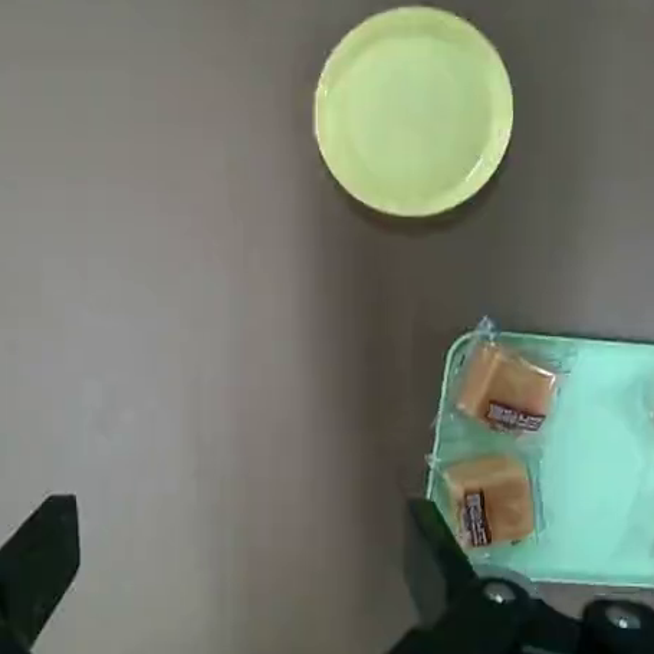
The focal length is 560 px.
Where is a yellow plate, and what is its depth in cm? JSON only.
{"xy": [413, 109], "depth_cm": 52.4}
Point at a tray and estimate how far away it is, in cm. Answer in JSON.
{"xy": [595, 470], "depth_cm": 58.5}
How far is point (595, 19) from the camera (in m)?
0.524
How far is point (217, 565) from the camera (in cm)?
58.0
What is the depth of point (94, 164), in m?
0.522
